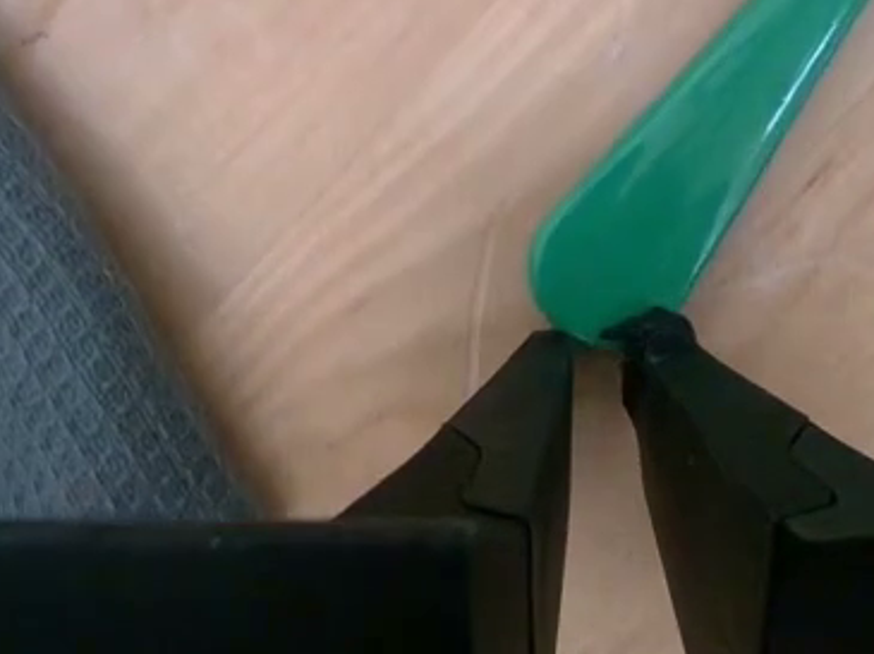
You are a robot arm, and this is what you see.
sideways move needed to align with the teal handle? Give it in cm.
Right by 0.5 centimetres.
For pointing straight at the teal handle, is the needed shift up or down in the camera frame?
Up.
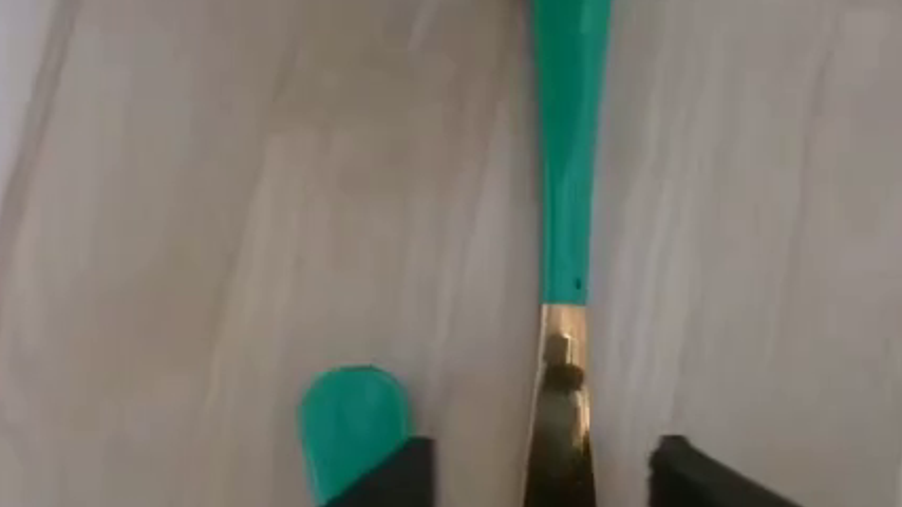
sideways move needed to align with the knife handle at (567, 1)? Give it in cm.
Right by 0.9 centimetres.
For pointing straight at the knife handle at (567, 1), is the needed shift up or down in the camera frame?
Up.
